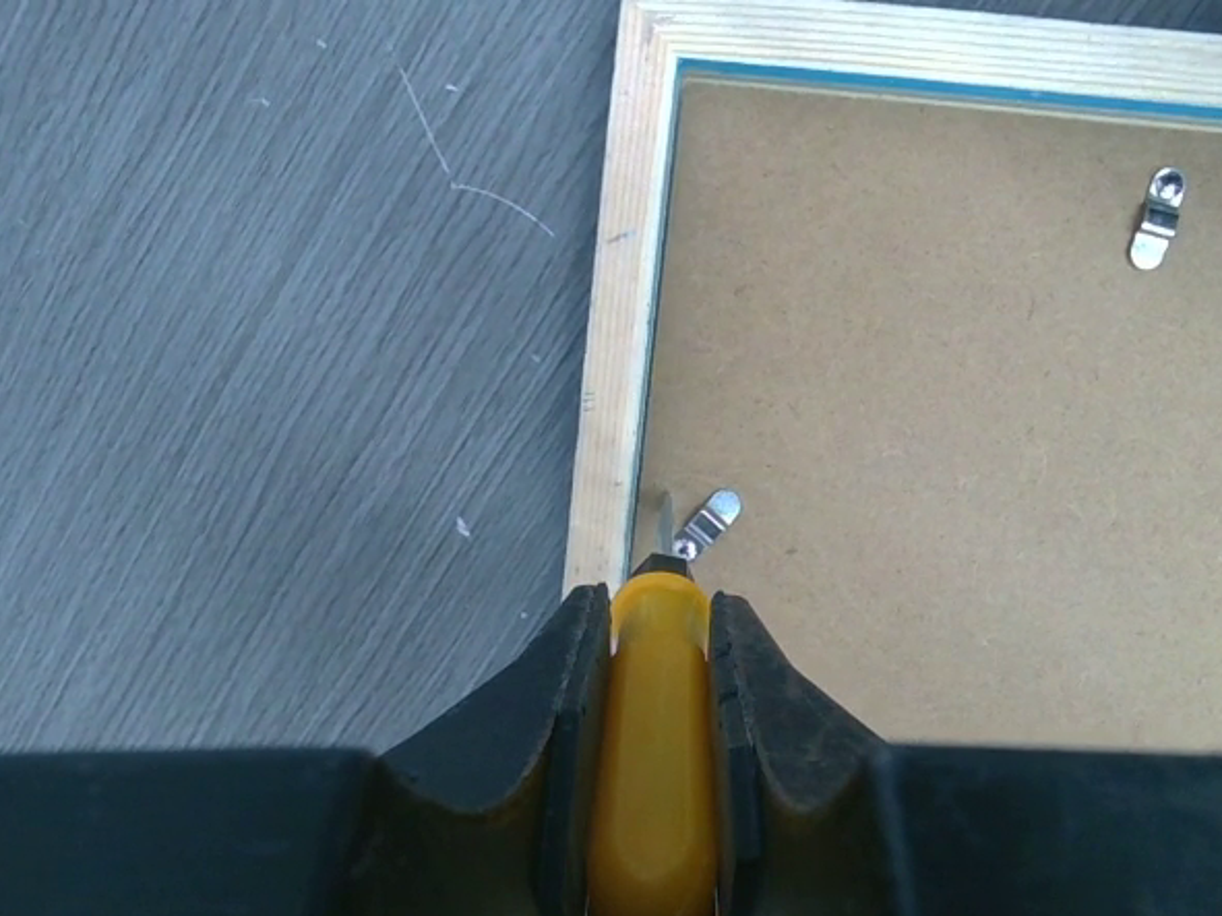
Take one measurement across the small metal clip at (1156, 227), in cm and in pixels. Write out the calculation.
Real size ≈ 2.4 cm
Edge pixels: (1143, 270), (1175, 170)
Apparent size = √((1175 − 1143)² + (270 − 170)²) = 105 px
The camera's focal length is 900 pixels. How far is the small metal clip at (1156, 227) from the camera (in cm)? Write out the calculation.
Distance = focal length × real size / apparent size = 900 × 2.4 / 105 = 20.6 cm
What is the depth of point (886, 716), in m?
0.228
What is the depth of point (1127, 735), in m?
0.224
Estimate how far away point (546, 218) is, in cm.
22.5
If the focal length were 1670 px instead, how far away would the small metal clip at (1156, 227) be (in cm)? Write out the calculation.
Distance = focal length × real size / apparent size = 1670 × 2.4 / 105 = 38.2 cm
